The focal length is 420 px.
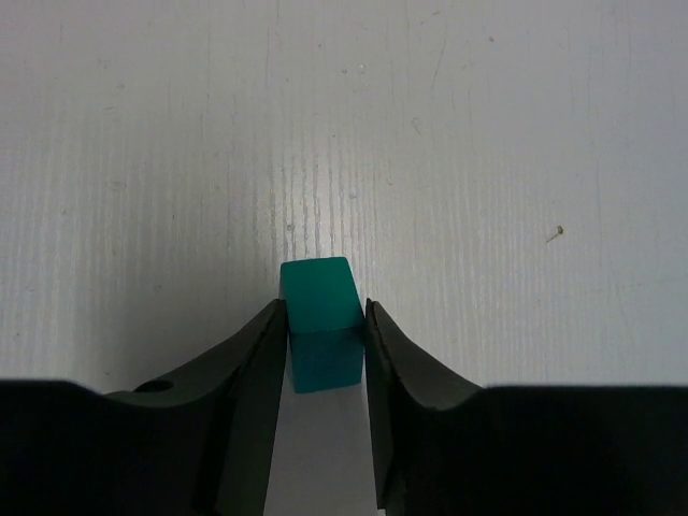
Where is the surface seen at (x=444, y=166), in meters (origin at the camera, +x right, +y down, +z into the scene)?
(0.042, -0.041, 0.175)

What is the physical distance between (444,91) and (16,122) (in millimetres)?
161

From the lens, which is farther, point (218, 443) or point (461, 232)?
point (461, 232)

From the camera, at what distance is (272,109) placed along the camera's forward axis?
0.533ft

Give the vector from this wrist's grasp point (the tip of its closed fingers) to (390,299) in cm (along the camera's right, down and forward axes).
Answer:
(2.5, -0.3, 1.8)

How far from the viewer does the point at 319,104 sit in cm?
16.6

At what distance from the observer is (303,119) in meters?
0.165

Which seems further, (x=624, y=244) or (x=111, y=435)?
(x=624, y=244)

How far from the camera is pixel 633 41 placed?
19.8 cm

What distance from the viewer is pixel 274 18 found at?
0.165m

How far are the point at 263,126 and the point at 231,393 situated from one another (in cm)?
11.7

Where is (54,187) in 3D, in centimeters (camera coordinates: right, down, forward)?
(-10.1, -2.7, 14.6)

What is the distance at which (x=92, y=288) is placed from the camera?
0.146 metres

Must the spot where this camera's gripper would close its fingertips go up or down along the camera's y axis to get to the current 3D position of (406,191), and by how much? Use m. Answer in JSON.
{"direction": "up", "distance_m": 0.046}

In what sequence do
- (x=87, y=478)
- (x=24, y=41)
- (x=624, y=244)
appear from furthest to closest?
1. (x=624, y=244)
2. (x=24, y=41)
3. (x=87, y=478)

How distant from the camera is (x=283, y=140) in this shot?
16.2 cm

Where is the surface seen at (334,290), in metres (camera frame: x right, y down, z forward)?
(-0.003, 0.009, 0.147)

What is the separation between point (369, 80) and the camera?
17.1 cm

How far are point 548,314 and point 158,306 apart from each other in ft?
0.517

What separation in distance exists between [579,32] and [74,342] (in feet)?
0.811

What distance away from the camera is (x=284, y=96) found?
16.4 centimetres

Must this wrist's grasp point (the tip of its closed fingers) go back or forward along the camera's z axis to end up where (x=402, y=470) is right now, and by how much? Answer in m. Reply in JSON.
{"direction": "back", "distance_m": 0.090}

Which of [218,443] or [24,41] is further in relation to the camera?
[24,41]

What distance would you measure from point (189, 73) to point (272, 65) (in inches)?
1.23

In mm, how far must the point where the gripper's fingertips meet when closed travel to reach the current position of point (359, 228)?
37

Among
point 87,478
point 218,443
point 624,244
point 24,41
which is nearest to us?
point 87,478

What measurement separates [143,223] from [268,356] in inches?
3.16
